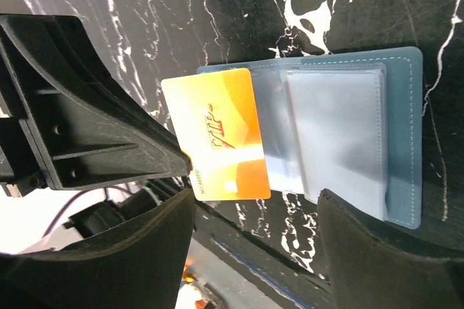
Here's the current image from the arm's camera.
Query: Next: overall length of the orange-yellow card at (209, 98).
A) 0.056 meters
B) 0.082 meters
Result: B
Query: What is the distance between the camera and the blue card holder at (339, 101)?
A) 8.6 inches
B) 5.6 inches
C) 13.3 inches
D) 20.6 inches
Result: B
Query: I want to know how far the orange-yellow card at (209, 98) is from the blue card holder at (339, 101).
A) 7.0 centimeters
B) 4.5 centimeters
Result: A
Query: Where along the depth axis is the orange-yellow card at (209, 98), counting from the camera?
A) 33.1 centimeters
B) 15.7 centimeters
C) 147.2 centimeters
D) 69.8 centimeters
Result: B
